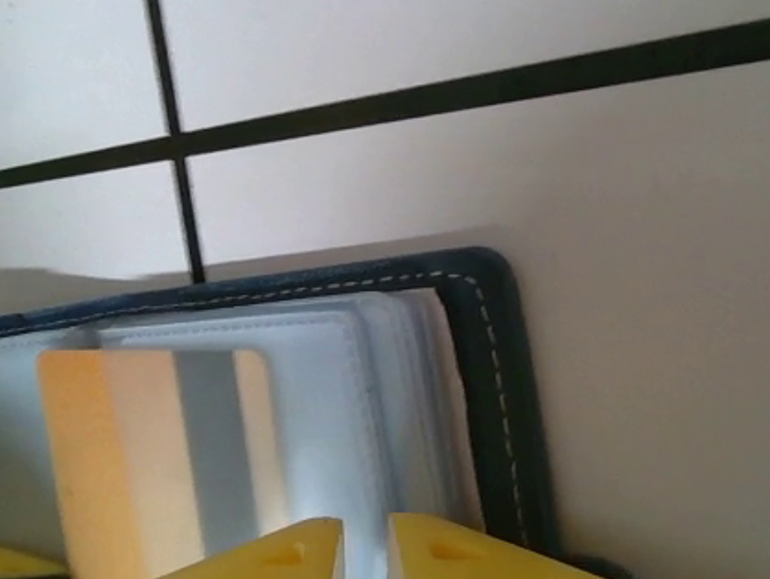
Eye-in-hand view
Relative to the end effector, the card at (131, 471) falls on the left.
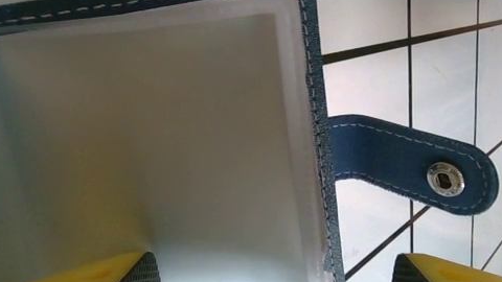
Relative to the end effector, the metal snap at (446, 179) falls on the right.
